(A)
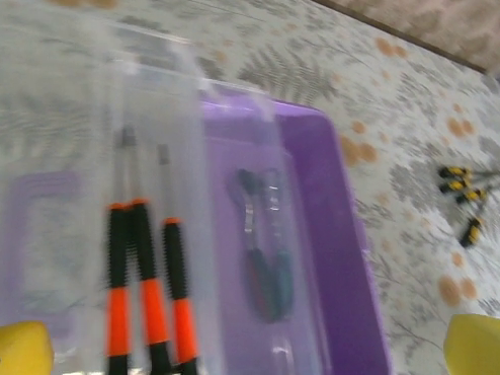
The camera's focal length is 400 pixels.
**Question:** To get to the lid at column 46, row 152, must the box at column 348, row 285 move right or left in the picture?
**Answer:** left

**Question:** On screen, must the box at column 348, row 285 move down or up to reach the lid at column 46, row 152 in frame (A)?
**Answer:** up

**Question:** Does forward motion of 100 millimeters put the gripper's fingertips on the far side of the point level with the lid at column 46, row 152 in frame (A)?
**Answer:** no

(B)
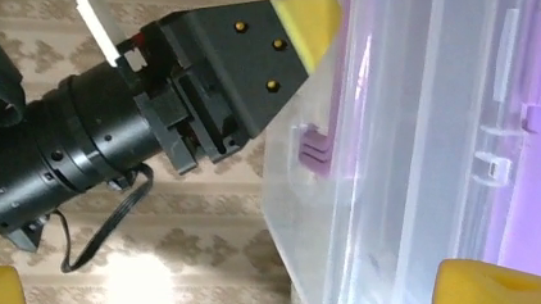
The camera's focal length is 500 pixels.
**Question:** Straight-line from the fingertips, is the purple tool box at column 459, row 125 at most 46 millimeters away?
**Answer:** no

